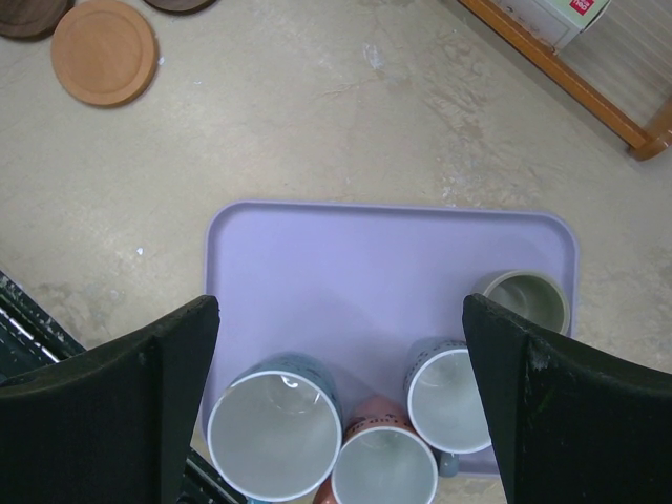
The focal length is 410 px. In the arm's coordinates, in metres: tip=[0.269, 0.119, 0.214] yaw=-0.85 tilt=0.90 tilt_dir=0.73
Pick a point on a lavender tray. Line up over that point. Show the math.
Lavender tray: pixel (341, 284)
Spot straight below the gripper: (346, 278)
Error right in the image ≈ -0.004 m
Error up in the image ≈ -0.005 m
Image right, in the arm's axes = (cos(yaw), sin(yaw)) = (cos(-0.85), sin(-0.85)) = (0.660, -0.751)
Image up, in the arm's axes = (-sin(yaw), cos(yaw)) = (0.751, 0.660)
Move = error right × image right + error up × image up = -0.004 × (0.660, -0.751) + (-0.005) × (0.751, 0.660) = (-0.006, 0.000) m
Goal = tip + move = (0.269, 0.119) + (-0.006, 0.000) = (0.263, 0.119) m
Length of the move = √((-0.006)² + 0.000²) = 0.006 m
Lined up already (within 0.02 m)? 0.006 < 0.02, so yes
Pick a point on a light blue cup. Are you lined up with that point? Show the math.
Light blue cup: pixel (276, 420)
Spot straight below the gripper: (346, 278)
Error right in the image ≈ -0.055 m
Error up in the image ≈ -0.111 m
Image right, in the arm's axes = (cos(yaw), sin(yaw)) = (cos(-0.85), sin(-0.85)) = (0.660, -0.751)
Image up, in the arm's axes = (-sin(yaw), cos(yaw)) = (0.751, 0.660)
Move = error right × image right + error up × image up = -0.055 × (0.660, -0.751) + (-0.111) × (0.751, 0.660) = (-0.120, -0.032) m
Goal = tip + move = (0.269, 0.119) + (-0.120, -0.032) = (0.149, 0.087) m
Length of the move = √((-0.120)² + (-0.032)²) = 0.124 m
Lined up (within 0.02 m)? 0.124 ≥ 0.02, so no
